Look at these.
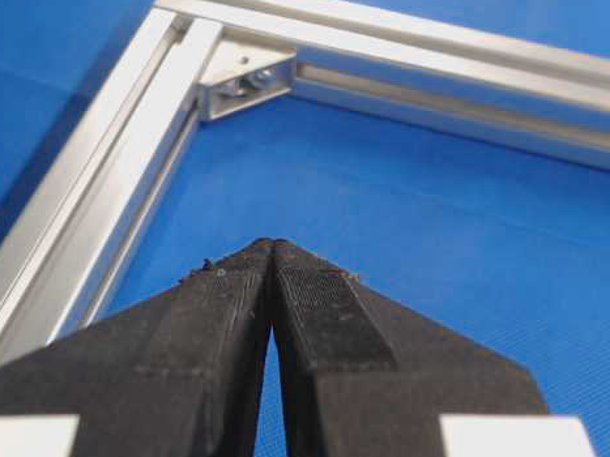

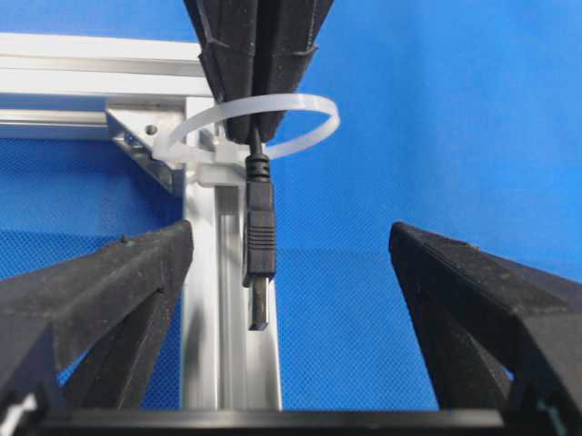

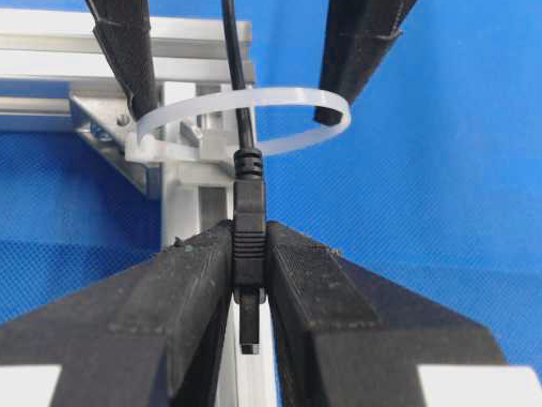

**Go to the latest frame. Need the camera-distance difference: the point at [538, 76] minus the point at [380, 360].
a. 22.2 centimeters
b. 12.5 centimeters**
a. 22.2 centimeters

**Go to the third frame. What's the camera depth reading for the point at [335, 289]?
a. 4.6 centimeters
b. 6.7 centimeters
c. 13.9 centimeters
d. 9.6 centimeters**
d. 9.6 centimeters

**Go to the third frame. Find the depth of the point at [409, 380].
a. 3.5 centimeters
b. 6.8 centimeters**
b. 6.8 centimeters

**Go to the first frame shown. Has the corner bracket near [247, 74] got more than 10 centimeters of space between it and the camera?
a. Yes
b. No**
a. Yes

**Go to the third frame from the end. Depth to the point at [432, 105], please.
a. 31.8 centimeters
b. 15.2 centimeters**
a. 31.8 centimeters

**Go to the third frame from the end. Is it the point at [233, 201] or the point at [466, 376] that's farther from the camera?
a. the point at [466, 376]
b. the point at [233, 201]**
b. the point at [233, 201]

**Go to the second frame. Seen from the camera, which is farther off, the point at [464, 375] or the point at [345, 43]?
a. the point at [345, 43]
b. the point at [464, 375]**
a. the point at [345, 43]

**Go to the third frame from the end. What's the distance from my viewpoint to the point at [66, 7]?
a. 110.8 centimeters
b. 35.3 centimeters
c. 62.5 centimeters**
b. 35.3 centimeters

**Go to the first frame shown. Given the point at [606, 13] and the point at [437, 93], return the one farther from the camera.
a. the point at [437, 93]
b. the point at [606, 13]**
b. the point at [606, 13]

